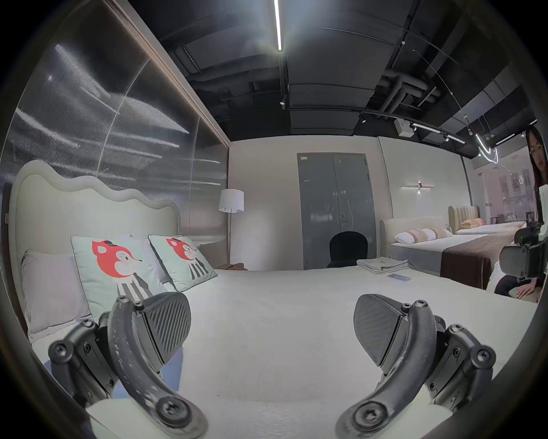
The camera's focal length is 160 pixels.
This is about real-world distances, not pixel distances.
**Question:** How far is the spot at (193, 105) to the spot at (301, 224)?
**Answer:** 2.59 metres or so.

**Question:** Tell me which of the spot at (193, 105) and the spot at (269, 126) is more distant from the lens.
**Answer:** That's the spot at (269, 126).

**Question:** Report the point-to-point distance between the spot at (277, 222) and the spot at (307, 253).
**Answer:** Around 0.78 metres, point to point.

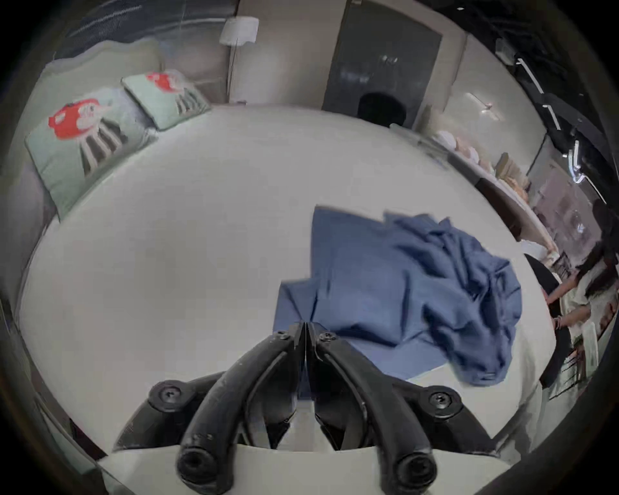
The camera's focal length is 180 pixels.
**Question:** How far is the spot at (161, 178) to the spot at (264, 303)?
**Answer:** 0.33 metres or so.

**Question:** Tell me which of the spot at (264, 303) and the spot at (211, 175) is more distant from the lens.
**Answer:** That's the spot at (211, 175).

**Question:** Report the point-to-point distance between the spot at (323, 188) and the spot at (211, 175).
**Answer:** Around 0.20 metres, point to point.

